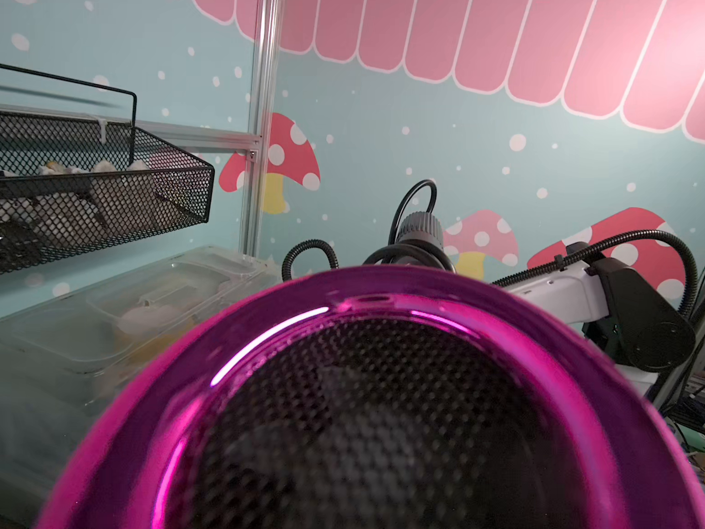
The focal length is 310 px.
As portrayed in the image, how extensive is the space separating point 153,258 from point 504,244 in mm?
707

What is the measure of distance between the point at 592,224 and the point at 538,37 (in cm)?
34.9

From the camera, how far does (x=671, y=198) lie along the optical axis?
512 mm

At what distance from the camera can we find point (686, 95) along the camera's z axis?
46.6 cm

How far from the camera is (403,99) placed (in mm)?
631

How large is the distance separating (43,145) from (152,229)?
15.1cm

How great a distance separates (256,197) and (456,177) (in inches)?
19.52

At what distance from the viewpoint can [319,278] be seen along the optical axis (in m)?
0.070

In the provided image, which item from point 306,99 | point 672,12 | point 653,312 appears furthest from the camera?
point 306,99

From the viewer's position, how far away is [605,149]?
52.7 centimetres

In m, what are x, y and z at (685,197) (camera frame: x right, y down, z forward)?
(0.615, -0.116, 0.504)

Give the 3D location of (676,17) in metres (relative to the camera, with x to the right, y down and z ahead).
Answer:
(0.538, -0.384, 0.444)

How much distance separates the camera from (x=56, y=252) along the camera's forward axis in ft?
1.034

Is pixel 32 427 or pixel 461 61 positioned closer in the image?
pixel 32 427

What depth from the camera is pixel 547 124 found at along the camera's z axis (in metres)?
0.549

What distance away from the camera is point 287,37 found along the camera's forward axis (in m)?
0.684

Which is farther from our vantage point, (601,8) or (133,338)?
(601,8)

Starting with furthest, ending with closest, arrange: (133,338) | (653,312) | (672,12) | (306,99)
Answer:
(306,99) > (672,12) > (133,338) > (653,312)

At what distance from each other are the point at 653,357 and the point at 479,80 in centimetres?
51.8

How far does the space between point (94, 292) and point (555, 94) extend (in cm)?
81.8

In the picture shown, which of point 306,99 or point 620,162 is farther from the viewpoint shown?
point 306,99

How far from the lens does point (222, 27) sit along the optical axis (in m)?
0.603

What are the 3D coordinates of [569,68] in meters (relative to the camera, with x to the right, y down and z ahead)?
(0.399, -0.336, 0.514)
